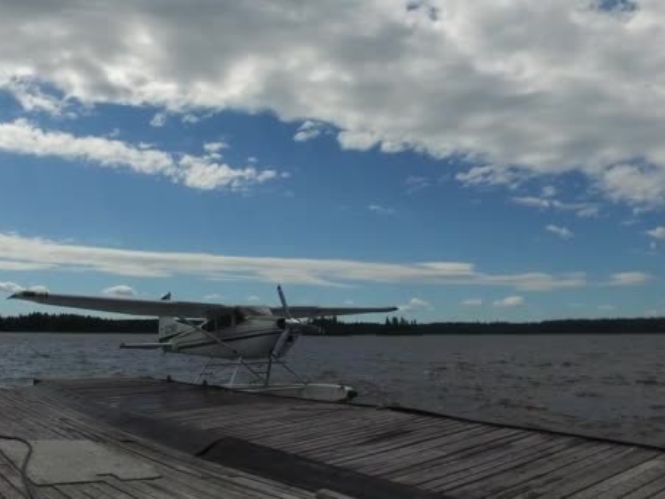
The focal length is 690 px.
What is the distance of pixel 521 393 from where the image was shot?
24.7 m

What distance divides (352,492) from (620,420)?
14263 mm

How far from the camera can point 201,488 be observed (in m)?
5.36

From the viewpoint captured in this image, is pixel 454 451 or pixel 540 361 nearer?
pixel 454 451

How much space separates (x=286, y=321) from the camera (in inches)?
586

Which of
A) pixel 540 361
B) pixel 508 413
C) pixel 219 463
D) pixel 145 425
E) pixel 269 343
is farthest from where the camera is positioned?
pixel 540 361

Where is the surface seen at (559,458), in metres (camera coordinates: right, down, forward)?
(2.23, 2.06, 6.91)

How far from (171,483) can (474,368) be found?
3834cm

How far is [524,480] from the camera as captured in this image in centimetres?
609

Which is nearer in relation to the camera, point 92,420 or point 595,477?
point 595,477

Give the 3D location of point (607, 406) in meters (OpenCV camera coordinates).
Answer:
(8.26, 4.73, 21.21)

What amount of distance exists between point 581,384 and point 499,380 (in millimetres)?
3582

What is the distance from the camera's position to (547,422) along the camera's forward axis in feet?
54.9

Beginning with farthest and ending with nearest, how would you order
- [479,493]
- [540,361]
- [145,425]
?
[540,361] > [145,425] > [479,493]

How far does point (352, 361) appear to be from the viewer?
50999mm

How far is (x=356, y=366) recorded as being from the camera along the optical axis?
41798mm

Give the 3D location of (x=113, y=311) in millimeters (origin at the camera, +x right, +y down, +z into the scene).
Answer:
(-4932, 1398, 15218)

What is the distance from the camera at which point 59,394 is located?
12.1m

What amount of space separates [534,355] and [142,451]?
216ft

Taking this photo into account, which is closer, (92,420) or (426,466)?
(426,466)

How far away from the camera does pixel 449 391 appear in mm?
24641

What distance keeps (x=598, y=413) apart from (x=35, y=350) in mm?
59280

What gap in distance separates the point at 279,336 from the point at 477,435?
7.50 m
